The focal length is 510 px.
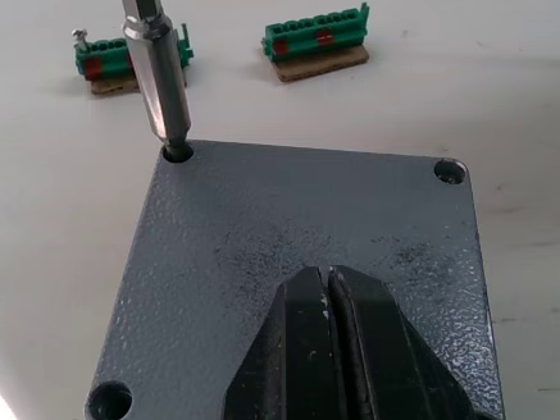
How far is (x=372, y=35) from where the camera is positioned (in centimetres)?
24.4

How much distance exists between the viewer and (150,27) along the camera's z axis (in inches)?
4.07

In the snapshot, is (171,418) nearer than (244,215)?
Yes

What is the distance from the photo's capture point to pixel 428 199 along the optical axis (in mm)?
125

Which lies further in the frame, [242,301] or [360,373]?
[242,301]

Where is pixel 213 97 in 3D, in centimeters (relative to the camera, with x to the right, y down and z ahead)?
(-2.8, -4.8, 21.9)

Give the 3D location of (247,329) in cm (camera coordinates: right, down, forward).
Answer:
(-0.6, 2.4, 10.1)

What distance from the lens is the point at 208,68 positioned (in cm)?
23.0

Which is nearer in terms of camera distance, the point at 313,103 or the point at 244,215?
the point at 244,215

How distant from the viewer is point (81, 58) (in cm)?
20.8

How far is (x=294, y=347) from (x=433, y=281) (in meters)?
0.053

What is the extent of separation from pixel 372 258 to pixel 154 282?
0.048 metres

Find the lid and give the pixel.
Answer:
[301,259]

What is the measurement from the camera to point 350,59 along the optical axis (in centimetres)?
22.9

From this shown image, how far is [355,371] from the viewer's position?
0.216 ft

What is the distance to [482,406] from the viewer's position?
9.2cm
